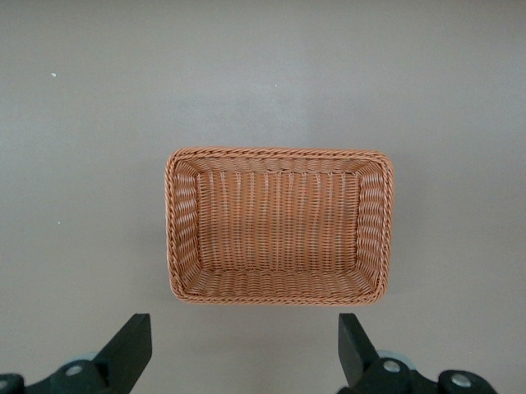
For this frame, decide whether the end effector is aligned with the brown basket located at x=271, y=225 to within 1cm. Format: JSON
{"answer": false}
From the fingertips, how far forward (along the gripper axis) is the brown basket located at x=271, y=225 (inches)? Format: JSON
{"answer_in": 15.0}
